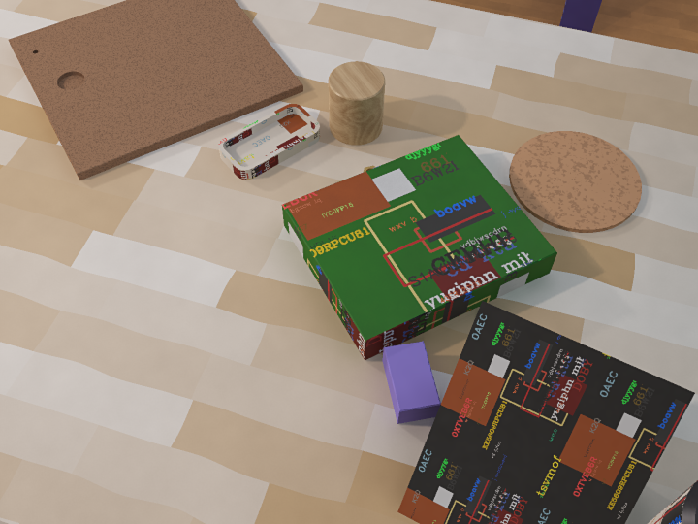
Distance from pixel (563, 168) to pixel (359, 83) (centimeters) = 17.4cm
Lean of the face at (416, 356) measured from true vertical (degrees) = 90 degrees
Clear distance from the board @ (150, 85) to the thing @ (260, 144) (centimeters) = 1.8cm
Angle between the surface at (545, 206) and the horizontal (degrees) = 0 degrees
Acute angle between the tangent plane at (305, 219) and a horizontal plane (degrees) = 0 degrees
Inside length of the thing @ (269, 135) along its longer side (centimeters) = 7.2cm
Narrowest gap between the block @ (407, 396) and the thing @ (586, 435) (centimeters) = 0.3cm
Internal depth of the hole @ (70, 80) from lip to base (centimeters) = 0.4cm
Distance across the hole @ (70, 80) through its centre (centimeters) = 2.3cm
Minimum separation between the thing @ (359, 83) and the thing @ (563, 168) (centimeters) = 10.8cm
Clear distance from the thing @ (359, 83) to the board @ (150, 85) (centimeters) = 3.9cm
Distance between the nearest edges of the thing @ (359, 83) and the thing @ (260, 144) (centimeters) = 0.9cm
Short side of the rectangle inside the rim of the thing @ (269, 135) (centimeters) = 3.3cm
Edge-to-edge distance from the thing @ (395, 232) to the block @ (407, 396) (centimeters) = 0.6cm
